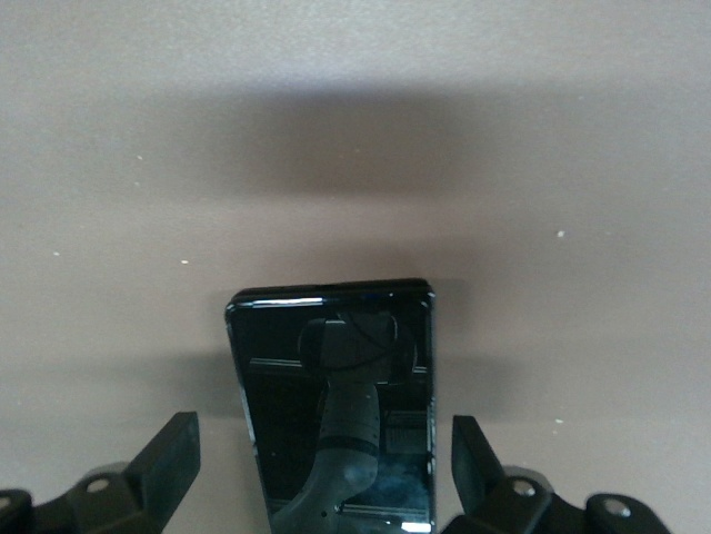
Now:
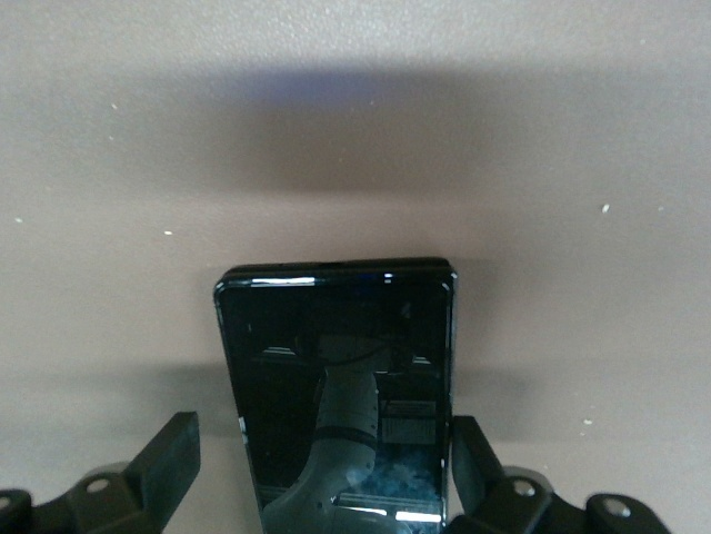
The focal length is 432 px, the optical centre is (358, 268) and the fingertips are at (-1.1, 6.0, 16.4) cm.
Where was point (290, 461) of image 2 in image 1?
[296, 461]
